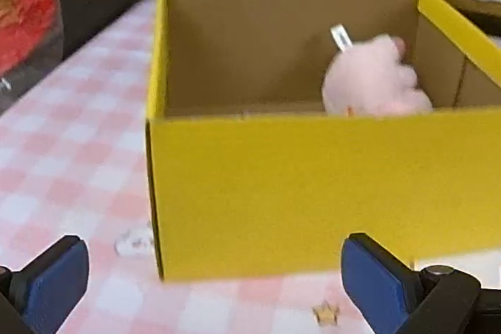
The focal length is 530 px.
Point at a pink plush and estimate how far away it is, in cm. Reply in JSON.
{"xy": [370, 78], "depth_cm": 39.6}
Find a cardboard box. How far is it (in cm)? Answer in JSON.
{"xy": [259, 181], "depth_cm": 26.8}
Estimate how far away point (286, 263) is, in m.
0.305
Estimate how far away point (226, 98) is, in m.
0.477
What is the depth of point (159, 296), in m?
0.297
